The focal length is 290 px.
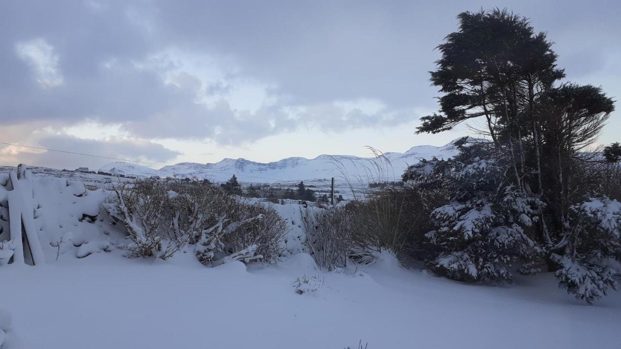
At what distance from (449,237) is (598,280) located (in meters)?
2.30

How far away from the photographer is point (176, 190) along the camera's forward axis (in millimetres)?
5598

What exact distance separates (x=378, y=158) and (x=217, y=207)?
477cm

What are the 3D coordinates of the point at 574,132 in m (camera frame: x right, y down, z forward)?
(5.69, -0.92, 6.36)

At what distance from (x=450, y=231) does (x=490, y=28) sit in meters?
4.77

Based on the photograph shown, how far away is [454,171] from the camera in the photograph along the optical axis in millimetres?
6859

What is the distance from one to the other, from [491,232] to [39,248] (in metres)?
7.31

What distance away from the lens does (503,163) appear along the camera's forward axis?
261 inches

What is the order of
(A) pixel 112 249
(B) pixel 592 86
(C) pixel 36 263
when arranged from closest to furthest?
(C) pixel 36 263 < (A) pixel 112 249 < (B) pixel 592 86

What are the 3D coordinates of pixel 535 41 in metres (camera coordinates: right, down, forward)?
(5.03, -2.96, 6.58)

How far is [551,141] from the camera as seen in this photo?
6418 mm

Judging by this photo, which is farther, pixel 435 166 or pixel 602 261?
pixel 435 166

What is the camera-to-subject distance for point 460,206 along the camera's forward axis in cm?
634

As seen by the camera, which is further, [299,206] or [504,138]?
[299,206]

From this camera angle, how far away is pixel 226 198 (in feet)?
19.0

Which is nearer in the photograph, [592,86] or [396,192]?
[592,86]

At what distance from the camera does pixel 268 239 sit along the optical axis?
614 centimetres

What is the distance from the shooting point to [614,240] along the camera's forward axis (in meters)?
4.86

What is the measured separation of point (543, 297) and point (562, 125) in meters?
3.59

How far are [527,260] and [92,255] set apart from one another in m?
7.72

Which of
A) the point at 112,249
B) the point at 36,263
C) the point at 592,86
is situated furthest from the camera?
the point at 592,86

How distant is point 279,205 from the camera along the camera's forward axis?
786 centimetres

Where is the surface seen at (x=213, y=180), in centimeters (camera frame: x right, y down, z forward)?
(-214, 12, 652)
